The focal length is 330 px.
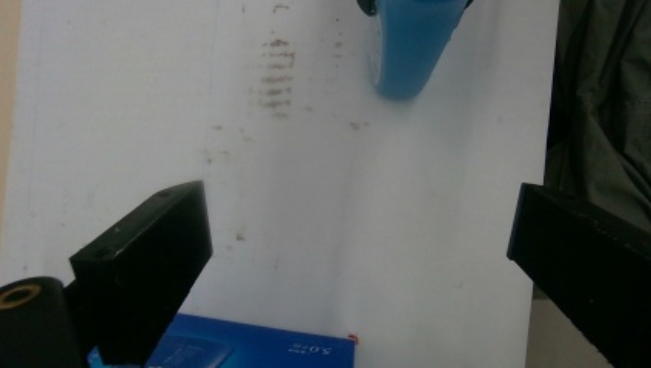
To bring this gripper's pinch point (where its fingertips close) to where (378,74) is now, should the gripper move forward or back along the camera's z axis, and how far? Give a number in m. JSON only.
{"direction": "forward", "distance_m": 0.142}

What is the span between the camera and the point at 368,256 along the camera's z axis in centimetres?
29.1

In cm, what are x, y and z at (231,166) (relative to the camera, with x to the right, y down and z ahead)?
(-8.7, -1.6, 30.5)

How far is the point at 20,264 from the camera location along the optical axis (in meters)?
0.325

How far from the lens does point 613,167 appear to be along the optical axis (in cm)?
35.4

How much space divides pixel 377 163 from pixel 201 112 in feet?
0.550

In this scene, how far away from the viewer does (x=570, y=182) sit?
389 millimetres

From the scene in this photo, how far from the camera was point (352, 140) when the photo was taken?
0.966 ft

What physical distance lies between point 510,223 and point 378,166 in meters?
0.121

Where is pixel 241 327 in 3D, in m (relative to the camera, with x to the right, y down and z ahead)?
(-0.074, 0.126, 0.292)

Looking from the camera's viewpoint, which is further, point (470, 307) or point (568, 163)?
point (568, 163)

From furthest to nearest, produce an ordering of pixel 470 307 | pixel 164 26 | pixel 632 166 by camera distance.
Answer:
pixel 632 166 → pixel 164 26 → pixel 470 307

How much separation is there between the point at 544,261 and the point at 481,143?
0.224m

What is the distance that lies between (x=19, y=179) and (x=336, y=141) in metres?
0.315

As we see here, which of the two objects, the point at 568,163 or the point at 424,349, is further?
the point at 568,163

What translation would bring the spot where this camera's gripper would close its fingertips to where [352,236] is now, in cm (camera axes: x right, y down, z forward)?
(1.4, 3.9, 17.9)

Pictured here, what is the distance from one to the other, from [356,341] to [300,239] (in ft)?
0.332

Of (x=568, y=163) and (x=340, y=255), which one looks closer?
(x=340, y=255)

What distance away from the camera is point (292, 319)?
29.7 cm

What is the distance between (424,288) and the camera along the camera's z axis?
0.286 meters

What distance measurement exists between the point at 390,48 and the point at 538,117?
164 mm

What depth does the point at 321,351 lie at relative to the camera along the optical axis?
26.1 centimetres

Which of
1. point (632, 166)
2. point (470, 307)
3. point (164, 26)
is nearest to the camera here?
point (470, 307)

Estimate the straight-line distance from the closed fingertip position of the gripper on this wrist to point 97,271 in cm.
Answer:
7.4

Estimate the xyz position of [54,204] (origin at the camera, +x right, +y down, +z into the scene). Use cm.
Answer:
(-26.5, 2.0, 32.2)

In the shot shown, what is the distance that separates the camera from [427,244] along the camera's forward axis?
0.287 metres

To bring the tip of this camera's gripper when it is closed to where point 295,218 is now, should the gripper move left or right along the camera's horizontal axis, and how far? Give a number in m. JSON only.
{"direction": "left", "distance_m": 0.037}
